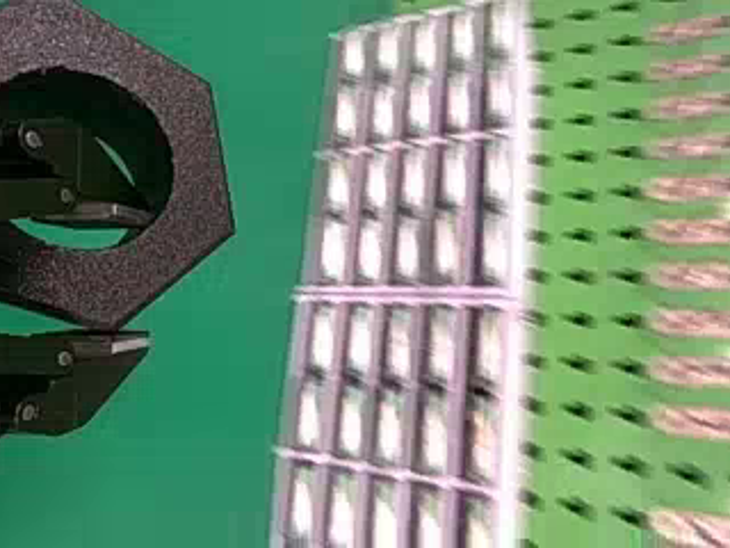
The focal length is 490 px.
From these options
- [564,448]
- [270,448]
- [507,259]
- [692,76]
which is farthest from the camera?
[692,76]

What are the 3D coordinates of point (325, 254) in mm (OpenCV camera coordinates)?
(-44, -21, 535)

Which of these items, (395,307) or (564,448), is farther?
(564,448)

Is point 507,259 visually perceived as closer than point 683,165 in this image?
Yes

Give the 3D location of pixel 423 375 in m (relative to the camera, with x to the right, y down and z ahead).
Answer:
(0.054, 0.094, 0.459)

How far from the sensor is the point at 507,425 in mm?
442

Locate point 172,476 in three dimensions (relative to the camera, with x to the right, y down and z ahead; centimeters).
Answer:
(-15.5, 16.2, 38.7)

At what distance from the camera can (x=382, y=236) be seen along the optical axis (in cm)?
51.1

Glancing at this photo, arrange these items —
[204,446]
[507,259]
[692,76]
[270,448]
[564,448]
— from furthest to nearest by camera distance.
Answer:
1. [692,76]
2. [564,448]
3. [270,448]
4. [507,259]
5. [204,446]

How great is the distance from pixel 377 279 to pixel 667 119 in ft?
1.272

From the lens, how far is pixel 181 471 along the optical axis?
0.394 m

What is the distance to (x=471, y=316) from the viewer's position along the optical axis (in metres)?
0.457

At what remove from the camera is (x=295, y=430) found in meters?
0.501

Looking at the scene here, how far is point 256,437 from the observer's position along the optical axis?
478mm

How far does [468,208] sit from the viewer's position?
477 millimetres

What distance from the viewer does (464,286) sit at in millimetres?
464

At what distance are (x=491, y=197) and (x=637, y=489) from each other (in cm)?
33.1

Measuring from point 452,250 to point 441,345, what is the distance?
0.300ft

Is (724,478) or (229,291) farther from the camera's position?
(724,478)

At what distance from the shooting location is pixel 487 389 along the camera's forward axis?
43.3 centimetres

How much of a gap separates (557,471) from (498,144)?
0.351m

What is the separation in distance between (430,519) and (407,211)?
291 millimetres

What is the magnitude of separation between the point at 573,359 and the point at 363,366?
24.5 cm
